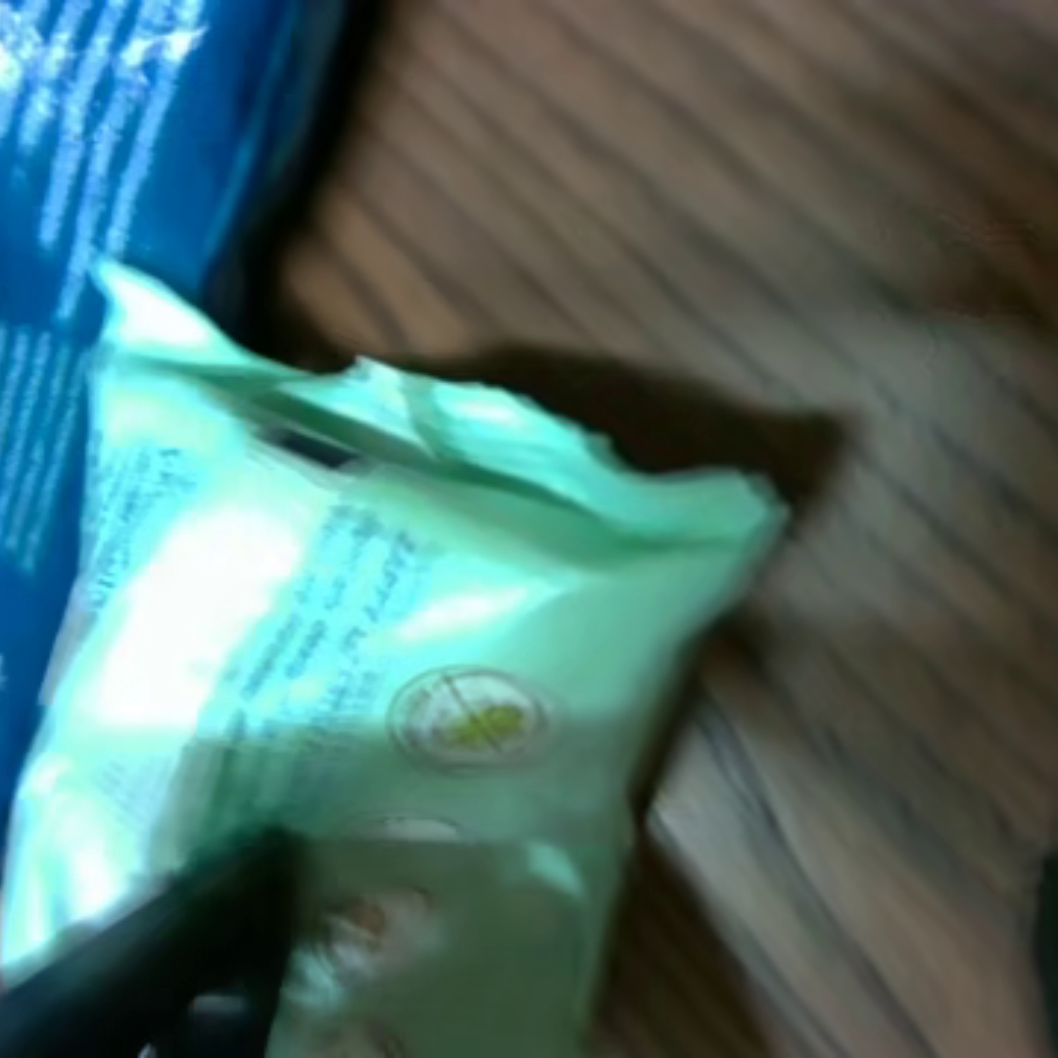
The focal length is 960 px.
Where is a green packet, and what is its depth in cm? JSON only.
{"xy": [395, 592], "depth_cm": 8.6}
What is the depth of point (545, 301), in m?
0.112
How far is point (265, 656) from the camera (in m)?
0.087
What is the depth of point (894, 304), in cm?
9.9
